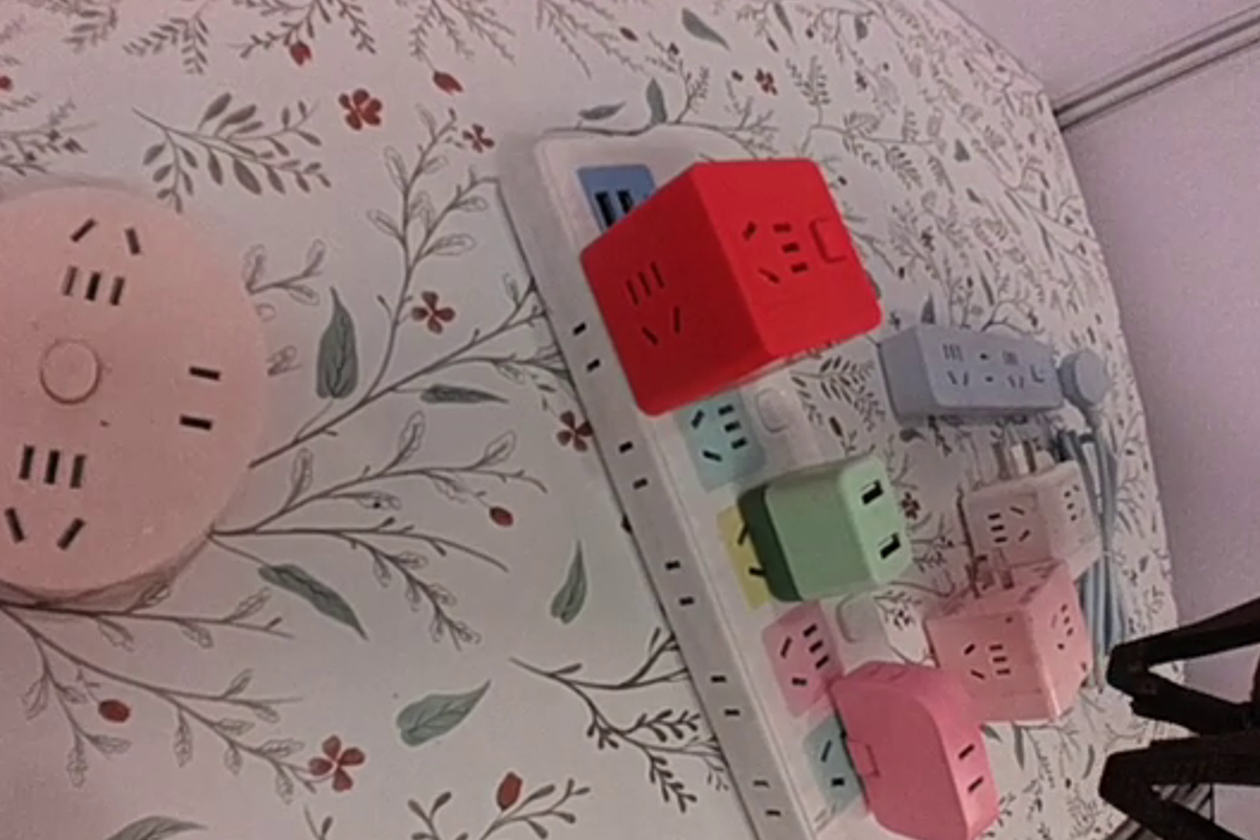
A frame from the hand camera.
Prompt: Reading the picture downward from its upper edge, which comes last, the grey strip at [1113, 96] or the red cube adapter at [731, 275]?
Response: The red cube adapter

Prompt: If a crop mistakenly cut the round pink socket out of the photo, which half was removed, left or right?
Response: Left

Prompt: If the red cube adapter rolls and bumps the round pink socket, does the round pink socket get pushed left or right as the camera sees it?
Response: Left

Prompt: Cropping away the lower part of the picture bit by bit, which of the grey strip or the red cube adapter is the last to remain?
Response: The grey strip

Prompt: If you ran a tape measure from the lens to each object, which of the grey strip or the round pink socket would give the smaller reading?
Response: The round pink socket

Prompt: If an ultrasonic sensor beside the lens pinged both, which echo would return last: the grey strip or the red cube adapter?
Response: The grey strip

